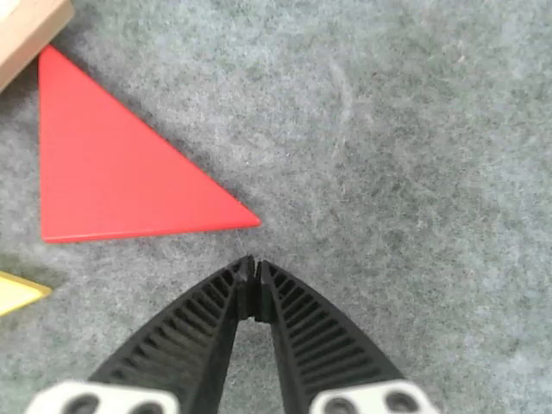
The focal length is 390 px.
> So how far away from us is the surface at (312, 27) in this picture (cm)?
Around 15 cm.
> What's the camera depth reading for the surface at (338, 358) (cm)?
Around 9 cm.
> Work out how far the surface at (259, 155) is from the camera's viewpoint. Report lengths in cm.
Around 14 cm.
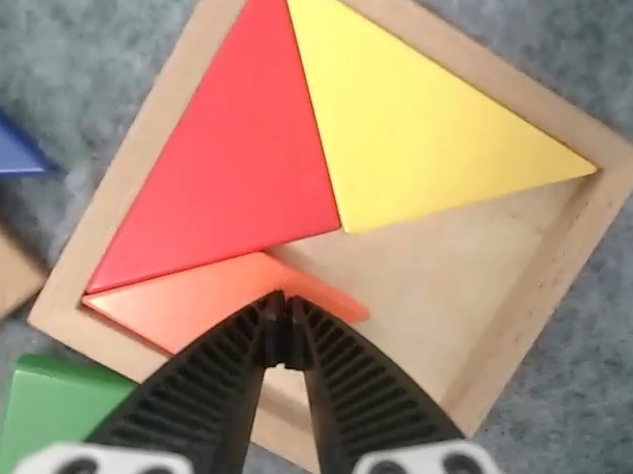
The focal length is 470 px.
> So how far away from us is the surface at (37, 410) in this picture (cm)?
Around 12 cm.
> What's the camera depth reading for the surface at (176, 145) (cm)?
Around 12 cm.
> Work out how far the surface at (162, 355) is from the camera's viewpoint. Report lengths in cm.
Around 12 cm.
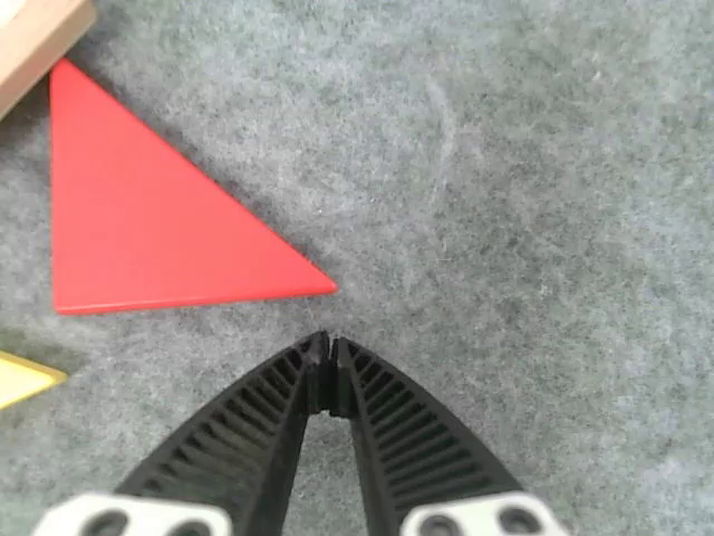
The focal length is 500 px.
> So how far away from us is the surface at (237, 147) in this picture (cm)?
Around 14 cm.
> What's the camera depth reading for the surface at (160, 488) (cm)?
Around 8 cm.
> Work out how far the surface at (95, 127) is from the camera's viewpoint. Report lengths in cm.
Around 13 cm.
